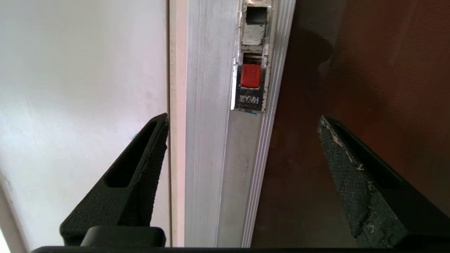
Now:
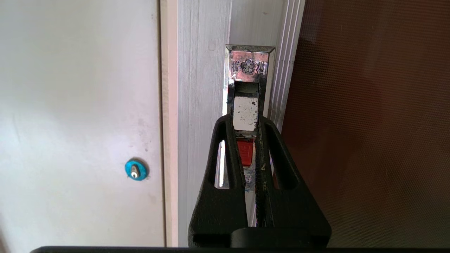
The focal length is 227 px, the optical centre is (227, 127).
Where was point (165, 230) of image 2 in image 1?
[171, 205]
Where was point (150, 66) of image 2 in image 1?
[158, 37]
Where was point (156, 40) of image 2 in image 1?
[164, 10]
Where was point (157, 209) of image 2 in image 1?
[164, 184]
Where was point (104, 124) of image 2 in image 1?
[112, 98]
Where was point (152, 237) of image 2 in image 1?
[158, 212]
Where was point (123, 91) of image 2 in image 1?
[131, 64]
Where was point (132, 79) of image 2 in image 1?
[139, 52]
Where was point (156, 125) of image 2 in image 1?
[163, 99]
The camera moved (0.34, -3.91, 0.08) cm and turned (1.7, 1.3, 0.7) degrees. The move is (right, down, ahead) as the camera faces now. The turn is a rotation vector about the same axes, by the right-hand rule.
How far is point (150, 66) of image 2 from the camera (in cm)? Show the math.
Same point in image 1: (158, 37)
Lens distortion: small
Corrected for the turn = (158, 37) rotated by (-1.7, -1.3, -0.7) degrees = (152, 45)
Parallax in y = 45 - 66 = -21 px
Pixels from centre = 45 - 127 = -82 px
Depth = (focal length × move down - pixels from centre × move ahead) / parallax = (227 × (-3.91) - (-82) × 0.08) / (-21) = (-887.57 - (-6.56)) / (-21) = -881.01 / (-21) = 42.0 cm
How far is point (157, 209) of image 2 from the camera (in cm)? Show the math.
Same point in image 1: (164, 184)
Lens distortion: small
Corrected for the turn = (164, 184) rotated by (-1.7, -1.3, -0.7) degrees = (159, 192)
Parallax in y = 192 - 209 = -17 px
Pixels from centre = 192 - 127 = 65 px
Depth = (focal length × move down - pixels from centre × move ahead) / parallax = (227 × (-3.91) - 65 × 0.08) / (-17) = (-887.57 - 5.2) / (-17) = -892.77 / (-17) = 52.5 cm
